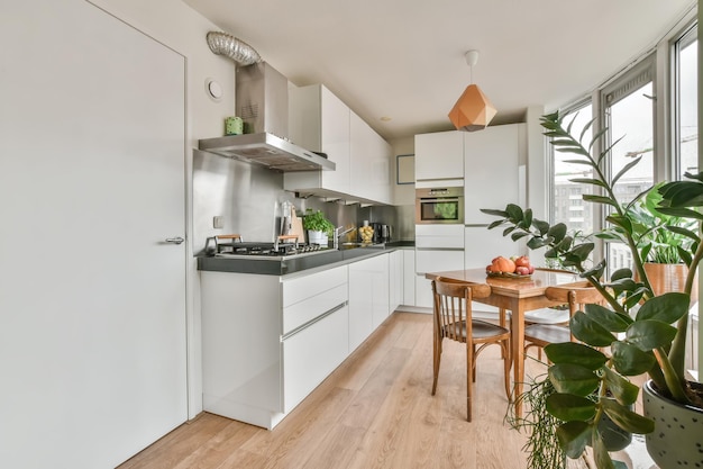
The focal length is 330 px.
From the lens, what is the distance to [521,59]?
2654 mm

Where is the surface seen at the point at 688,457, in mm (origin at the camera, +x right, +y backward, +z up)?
(485, -473, -320)

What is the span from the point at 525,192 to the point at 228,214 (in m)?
3.31

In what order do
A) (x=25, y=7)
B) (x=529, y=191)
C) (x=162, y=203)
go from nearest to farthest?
(x=25, y=7)
(x=162, y=203)
(x=529, y=191)

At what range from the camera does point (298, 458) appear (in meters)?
1.62

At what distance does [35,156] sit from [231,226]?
3.68ft

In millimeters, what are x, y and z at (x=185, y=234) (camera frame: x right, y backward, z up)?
(-983, -1952, 0)

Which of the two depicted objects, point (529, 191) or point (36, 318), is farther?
point (529, 191)

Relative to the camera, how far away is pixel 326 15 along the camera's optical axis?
82.0 inches

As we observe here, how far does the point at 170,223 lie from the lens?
185 cm

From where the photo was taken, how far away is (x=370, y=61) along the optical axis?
105 inches

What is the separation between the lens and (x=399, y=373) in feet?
8.38

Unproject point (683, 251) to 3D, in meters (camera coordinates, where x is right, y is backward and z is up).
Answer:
(0.66, -0.65, -0.03)

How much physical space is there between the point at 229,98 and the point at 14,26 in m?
1.15

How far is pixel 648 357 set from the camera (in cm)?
44

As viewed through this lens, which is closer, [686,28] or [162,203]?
[162,203]

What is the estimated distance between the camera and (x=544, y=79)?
120 inches

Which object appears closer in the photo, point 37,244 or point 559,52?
point 37,244

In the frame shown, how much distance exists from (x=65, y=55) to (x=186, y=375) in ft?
5.62

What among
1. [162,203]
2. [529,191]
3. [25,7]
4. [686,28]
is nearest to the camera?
[25,7]

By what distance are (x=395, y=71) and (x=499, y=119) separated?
1.99m

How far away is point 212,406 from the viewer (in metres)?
2.03

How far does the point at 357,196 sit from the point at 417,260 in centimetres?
130
